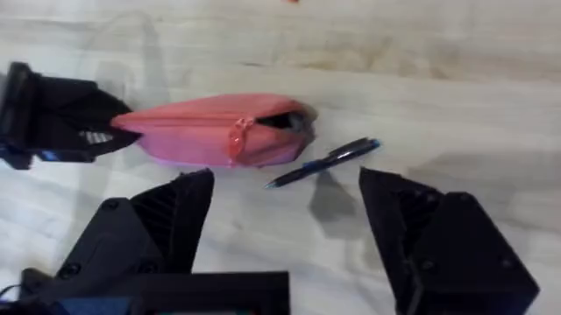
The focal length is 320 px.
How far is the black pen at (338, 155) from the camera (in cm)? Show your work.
True size ≈ 13.5 cm
Edge pixels: (270, 182), (377, 140)
Size in pixels = √((377 - 270)² + (182 - 140)²) = 115 px
Depth = focal length · true size / size in pixels = 320 · 13.5 / 115 = 37.6 cm
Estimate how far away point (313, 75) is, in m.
0.39
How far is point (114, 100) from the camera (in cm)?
37.3
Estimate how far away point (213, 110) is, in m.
0.34
